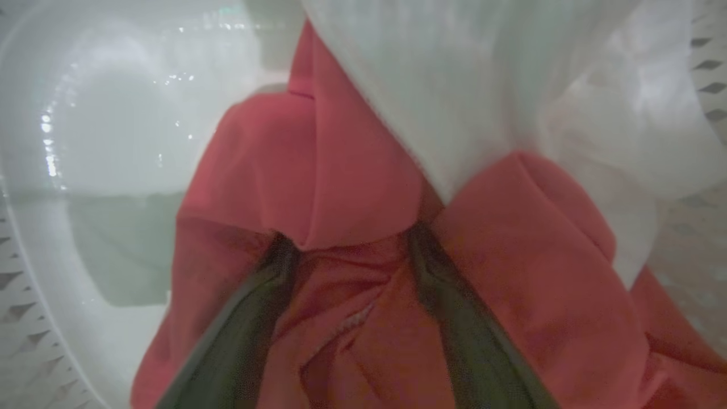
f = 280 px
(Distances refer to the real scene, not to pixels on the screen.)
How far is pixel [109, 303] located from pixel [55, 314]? 0.020 m.
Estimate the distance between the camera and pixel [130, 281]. 0.108 m.
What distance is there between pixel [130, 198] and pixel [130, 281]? 0.036 m.
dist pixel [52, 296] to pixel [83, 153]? 0.061 m.
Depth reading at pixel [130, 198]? 0.097 m.
